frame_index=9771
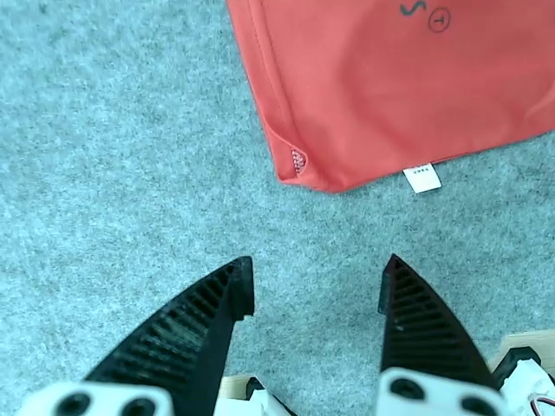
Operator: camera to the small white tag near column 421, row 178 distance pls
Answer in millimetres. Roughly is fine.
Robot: 220 millimeters.
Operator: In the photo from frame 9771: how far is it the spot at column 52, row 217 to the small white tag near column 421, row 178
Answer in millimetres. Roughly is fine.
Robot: 209 millimeters.
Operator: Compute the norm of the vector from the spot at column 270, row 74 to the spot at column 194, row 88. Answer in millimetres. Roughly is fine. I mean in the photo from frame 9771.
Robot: 40 millimeters.
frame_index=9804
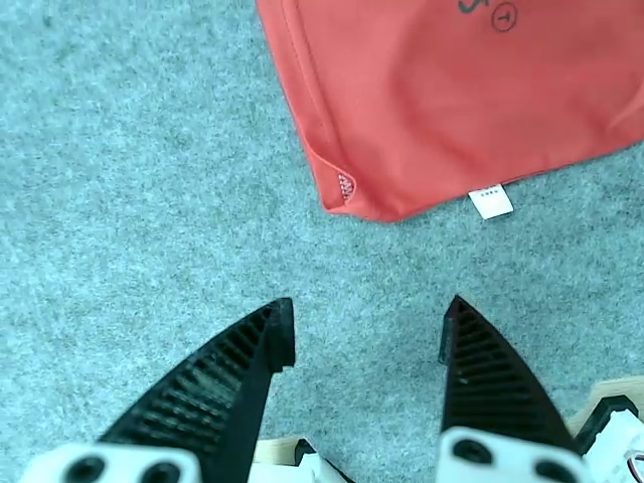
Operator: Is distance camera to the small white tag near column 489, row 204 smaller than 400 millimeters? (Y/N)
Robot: Y.
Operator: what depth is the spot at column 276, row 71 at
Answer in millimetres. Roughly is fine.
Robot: 205 millimeters.
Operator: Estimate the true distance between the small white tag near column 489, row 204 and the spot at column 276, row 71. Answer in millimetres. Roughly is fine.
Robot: 117 millimeters.
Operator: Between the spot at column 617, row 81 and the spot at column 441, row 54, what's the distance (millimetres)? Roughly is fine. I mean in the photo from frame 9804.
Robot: 80 millimeters.
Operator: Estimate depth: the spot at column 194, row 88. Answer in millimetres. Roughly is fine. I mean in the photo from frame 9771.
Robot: 207 millimeters.
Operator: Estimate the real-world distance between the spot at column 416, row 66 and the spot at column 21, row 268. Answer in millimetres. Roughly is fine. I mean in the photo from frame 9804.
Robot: 212 millimeters.
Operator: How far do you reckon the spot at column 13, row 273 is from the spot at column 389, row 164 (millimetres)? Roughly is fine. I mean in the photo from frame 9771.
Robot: 227 millimeters.
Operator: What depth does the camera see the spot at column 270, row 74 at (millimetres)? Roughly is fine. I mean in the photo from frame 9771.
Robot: 202 millimeters.
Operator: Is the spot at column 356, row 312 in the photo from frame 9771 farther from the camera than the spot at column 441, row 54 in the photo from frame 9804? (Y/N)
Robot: Y.
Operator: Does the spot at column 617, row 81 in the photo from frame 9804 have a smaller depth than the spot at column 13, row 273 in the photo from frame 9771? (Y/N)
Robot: Y.
